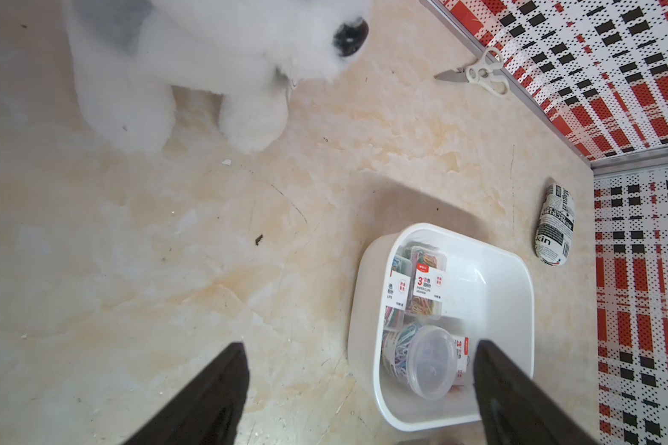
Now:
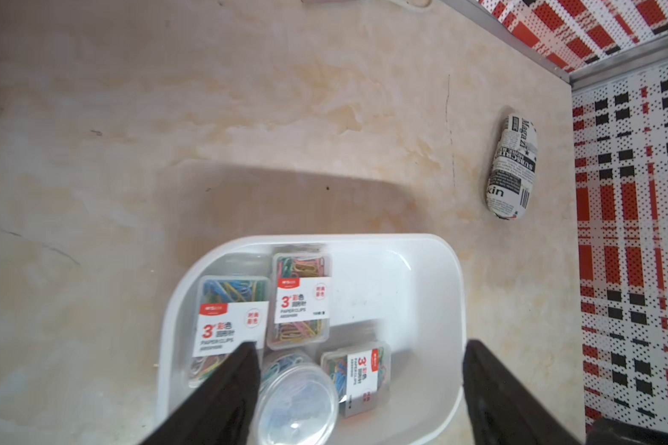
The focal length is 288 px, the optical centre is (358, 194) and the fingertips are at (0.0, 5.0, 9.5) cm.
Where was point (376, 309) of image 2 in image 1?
[460, 311]
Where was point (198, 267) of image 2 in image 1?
[403, 235]
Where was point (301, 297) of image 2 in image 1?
[428, 280]
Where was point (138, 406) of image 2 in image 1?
[321, 333]
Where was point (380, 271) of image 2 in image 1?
[465, 280]
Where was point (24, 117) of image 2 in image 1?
[294, 122]
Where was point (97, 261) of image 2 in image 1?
[315, 223]
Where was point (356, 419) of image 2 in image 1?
[452, 389]
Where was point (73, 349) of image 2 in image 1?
[296, 279]
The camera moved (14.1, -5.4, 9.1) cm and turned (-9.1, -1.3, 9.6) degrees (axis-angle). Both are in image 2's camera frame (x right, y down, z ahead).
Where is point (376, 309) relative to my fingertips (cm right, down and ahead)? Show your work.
Same point in image 1: (460, 311)
Lens distortion: small
Corrected for the turn = (460, 311) rotated by (9.1, 1.3, -9.6) degrees = (476, 243)
Shift in x = 476 - 376 = 100 px
Pixels from centre = 476 - 358 = 118 px
Depth = (focal length · move right - pixels from centre · move ahead) / shift = (288 · 14.1 - 118 · 9.1) / 100 = (4060.8 - 1073.8) / 100 = 2987 / 100 = 29.9 cm
Right of the camera ≈ 1.9 cm
Down from the camera ≈ 11.2 cm
From the fingertips = (right, down, depth) - fingertips = (1.9, 11.2, 29.9) - (0.0, 5.0, 9.5) = (1.9, 6.2, 20.4) cm
Is that point where the fingertips would close? no
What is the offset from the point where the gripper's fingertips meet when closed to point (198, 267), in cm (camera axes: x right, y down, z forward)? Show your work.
Same point in image 1: (403, 235)
Lens distortion: small
Corrected for the turn = (403, 235) rotated by (9.1, 1.3, -9.6) degrees = (412, 181)
Shift in x = 412 - 198 = 214 px
Pixels from centre = 412 - 358 = 54 px
Depth = (focal length · move right - pixels from centre · move ahead) / shift = (288 · 14.1 - 54 · 9.1) / 214 = (4060.8 - 491.4) / 214 = 3569.4 / 214 = 16.7 cm
Right of the camera ≈ -9.3 cm
Down from the camera ≈ 4.0 cm
From the fingertips = (right, down, depth) - fingertips = (-9.3, 4.0, 16.7) - (0.0, 5.0, 9.5) = (-9.3, -1.0, 7.2) cm
Is that point where the fingertips would close? no
